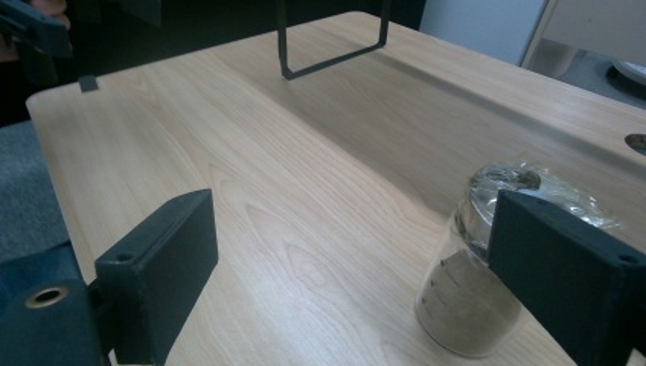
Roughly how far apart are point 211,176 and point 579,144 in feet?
1.715

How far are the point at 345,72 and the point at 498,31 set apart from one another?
132.8 centimetres

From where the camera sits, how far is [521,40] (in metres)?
1.529

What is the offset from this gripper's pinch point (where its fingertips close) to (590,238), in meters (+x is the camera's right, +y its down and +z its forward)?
(0.048, 0.005, -0.042)

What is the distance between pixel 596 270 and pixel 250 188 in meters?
0.378

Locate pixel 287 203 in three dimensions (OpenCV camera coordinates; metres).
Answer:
(-0.042, 0.023, 0.395)

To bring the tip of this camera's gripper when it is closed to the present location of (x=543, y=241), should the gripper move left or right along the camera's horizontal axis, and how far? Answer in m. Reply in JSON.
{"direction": "right", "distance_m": 0.044}

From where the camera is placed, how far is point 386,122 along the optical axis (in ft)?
1.719

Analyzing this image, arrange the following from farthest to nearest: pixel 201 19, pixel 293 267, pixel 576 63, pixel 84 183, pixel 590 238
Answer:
1. pixel 576 63
2. pixel 201 19
3. pixel 84 183
4. pixel 293 267
5. pixel 590 238

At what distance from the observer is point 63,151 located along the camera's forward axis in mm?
460

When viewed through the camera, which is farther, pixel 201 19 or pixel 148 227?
pixel 201 19

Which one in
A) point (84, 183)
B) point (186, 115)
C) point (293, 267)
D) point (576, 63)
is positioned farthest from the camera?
point (576, 63)

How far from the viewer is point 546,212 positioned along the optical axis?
82 millimetres

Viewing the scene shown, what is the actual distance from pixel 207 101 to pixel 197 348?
1.378ft

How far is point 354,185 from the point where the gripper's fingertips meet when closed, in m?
0.306

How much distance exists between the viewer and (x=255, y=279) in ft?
1.045

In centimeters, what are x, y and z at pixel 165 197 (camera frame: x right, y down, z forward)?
(-19.0, 1.7, 40.0)

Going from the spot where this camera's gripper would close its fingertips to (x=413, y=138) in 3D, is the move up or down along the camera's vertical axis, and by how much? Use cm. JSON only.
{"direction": "up", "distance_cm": 7.5}

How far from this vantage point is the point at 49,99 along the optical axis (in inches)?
21.99

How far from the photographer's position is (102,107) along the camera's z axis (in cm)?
55.1

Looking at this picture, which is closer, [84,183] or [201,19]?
[84,183]

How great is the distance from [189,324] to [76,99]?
49.1 centimetres

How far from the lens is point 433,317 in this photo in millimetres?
260

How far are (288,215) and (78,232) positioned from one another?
0.226m

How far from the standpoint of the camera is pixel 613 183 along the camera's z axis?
1.364 feet

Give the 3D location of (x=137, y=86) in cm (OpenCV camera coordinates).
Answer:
(-34.1, -18.0, 61.0)

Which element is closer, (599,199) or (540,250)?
(540,250)
